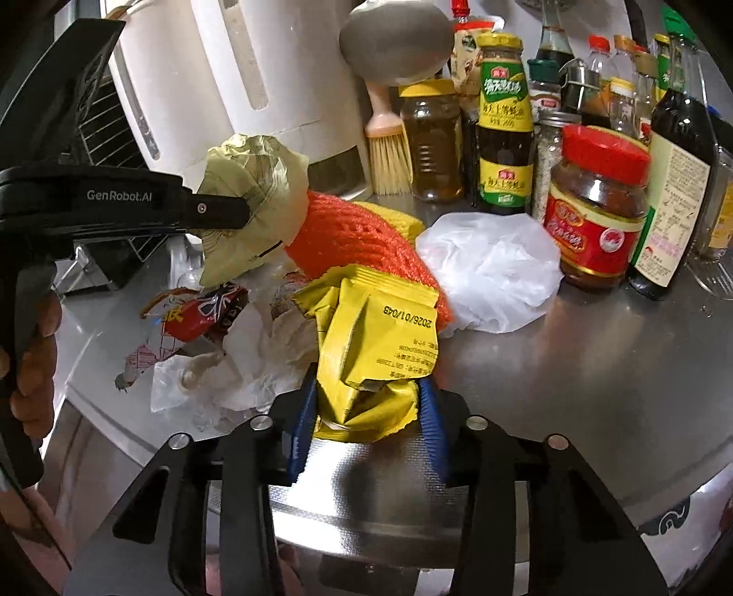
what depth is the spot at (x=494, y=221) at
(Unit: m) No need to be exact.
Estimated at 0.19m.

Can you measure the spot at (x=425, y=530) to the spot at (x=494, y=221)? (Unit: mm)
roughly 198mm

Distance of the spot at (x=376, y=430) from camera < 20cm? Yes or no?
yes

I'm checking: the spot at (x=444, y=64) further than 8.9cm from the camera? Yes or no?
yes

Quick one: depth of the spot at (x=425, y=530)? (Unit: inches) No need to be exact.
I'd say 4in.

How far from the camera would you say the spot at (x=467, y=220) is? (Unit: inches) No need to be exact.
I'd say 8in.

